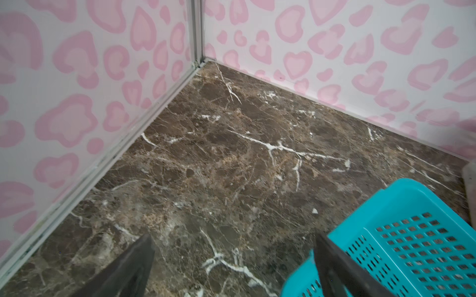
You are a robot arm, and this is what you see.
Query: Need the left-right offset of the teal basket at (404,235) wrt the fingertips. Tell me briefly.
Result: About 10.8 inches right, I think.
Query: If the hand keeps moving straight where it points, how far until the fingertips are level with the teal basket? Tell me briefly.
Result: Approx. 4.4 inches.
